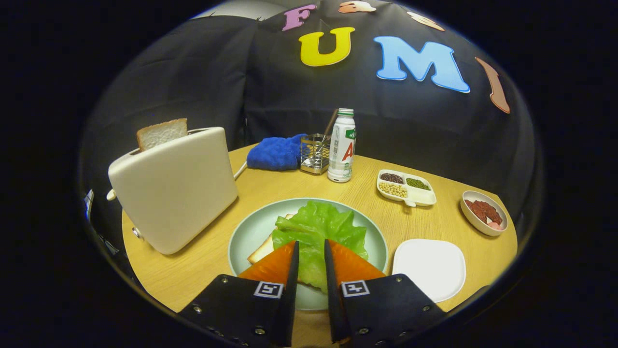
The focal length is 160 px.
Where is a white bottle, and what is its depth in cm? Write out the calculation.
Location: (342, 145)
Edges: (330, 144), (354, 146)
Size in pixels = √((354 - 330)² + (146 - 144)²) = 24 px
Actual size ≈ 5.8 cm
Distance = focal length × actual size / size in pixels = 160 × 5.8 / 24 = 38.7 cm
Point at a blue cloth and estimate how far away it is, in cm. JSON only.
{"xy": [275, 152], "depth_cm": 46.2}
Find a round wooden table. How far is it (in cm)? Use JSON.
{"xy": [203, 264], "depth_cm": 15.8}
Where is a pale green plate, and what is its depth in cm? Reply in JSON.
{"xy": [245, 231], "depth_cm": 20.4}
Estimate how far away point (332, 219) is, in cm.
22.1
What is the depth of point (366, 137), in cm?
57.5
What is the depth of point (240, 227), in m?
0.199
